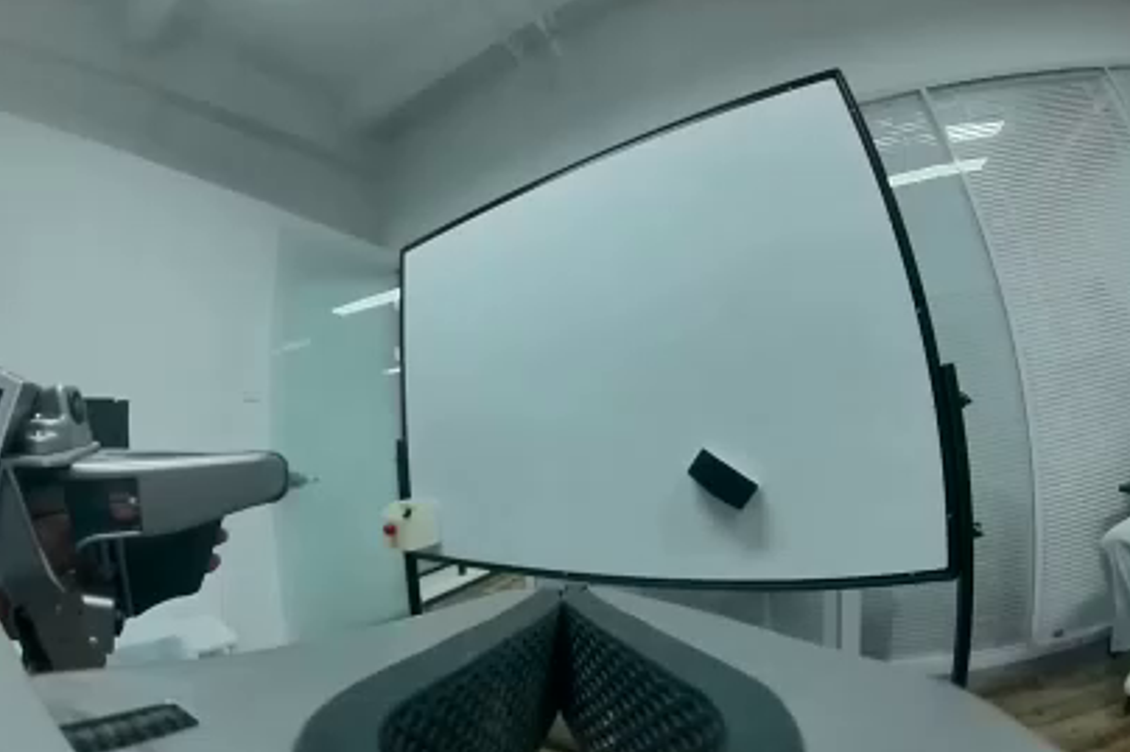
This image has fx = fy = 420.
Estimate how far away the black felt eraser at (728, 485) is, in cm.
67.8
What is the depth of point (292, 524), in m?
1.81
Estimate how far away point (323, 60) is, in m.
2.09
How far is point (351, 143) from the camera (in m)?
2.56
